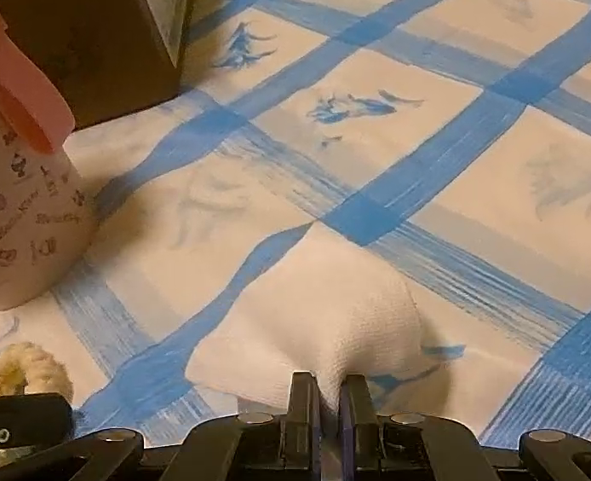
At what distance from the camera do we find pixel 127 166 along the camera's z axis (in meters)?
0.335

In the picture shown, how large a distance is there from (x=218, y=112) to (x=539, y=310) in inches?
8.37

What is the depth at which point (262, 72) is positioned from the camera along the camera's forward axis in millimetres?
366

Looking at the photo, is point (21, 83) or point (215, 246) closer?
point (21, 83)

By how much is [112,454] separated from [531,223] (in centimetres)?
19.0

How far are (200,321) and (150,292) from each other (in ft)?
0.104

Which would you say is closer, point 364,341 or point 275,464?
point 275,464

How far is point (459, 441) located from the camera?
0.313ft

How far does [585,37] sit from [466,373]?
21.6 centimetres

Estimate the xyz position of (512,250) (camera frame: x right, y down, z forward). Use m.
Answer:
(0.080, 0.004, 0.228)

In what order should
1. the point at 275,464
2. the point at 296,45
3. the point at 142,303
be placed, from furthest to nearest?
the point at 296,45
the point at 142,303
the point at 275,464

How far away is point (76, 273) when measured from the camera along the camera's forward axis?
28.7cm

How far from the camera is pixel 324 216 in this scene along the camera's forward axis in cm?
26.7

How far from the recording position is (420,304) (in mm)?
222

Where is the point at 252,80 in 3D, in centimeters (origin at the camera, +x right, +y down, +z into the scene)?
(-2.5, -9.3, 36.3)

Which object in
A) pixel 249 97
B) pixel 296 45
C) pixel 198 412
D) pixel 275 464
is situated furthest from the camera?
pixel 296 45

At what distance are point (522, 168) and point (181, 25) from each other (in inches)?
10.45

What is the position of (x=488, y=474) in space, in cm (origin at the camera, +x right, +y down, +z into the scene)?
(2.7, 3.3, 8.3)

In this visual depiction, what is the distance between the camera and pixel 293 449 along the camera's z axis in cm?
10.4

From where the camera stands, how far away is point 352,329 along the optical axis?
16.3 cm

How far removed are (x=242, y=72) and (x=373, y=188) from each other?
14.4cm

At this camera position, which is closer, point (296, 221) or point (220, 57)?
point (296, 221)

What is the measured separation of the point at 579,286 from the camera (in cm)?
20.7
